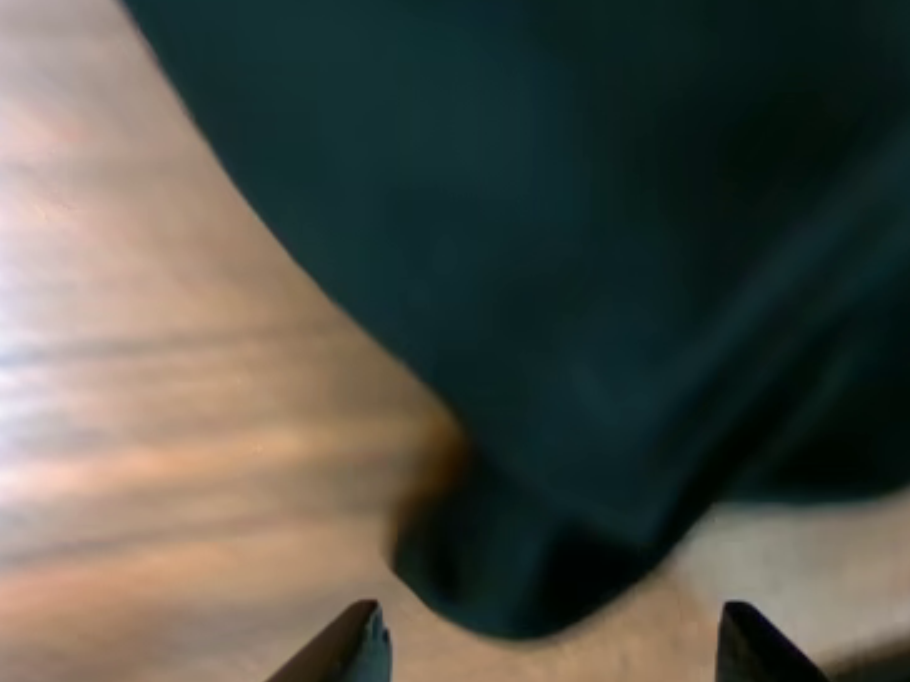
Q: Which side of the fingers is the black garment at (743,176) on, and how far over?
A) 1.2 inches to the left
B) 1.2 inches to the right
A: B
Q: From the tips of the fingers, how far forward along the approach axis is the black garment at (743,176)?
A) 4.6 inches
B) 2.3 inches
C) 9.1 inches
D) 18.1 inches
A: B
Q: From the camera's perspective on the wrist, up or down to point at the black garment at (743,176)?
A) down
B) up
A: B
